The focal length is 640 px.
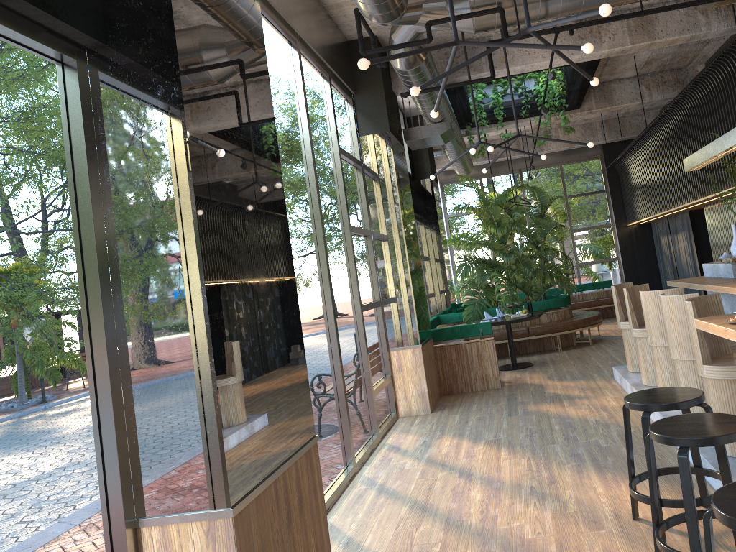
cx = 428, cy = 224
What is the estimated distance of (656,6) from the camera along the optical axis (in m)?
7.89

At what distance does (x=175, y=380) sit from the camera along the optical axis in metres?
2.41

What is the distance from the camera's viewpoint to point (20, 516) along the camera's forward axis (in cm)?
195

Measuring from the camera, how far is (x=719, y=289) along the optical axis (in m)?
5.79

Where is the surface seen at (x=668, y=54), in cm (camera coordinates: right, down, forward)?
(381, -270, 1013)

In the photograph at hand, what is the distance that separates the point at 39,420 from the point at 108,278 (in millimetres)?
575

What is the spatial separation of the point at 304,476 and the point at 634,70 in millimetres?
9456

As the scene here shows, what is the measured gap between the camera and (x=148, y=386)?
243 centimetres

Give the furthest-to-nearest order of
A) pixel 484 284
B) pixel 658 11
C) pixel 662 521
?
pixel 484 284 > pixel 658 11 > pixel 662 521

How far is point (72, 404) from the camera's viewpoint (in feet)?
7.38

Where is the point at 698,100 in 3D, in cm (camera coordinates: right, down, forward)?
(362, -167, 855)

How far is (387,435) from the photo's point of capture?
255 inches

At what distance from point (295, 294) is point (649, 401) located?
6.41ft

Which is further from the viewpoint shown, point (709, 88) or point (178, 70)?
point (709, 88)

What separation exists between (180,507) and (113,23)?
1895 millimetres

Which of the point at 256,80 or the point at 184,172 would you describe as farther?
the point at 256,80

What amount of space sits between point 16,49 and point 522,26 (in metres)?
6.57

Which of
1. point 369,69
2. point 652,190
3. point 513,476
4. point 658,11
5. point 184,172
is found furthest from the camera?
point 652,190

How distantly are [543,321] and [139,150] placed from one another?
9194 mm

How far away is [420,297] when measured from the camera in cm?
784

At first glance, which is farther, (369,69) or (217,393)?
(369,69)

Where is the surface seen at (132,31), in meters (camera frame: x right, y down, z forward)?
(-1.18, -0.77, 2.53)

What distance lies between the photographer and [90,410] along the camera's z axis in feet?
7.65
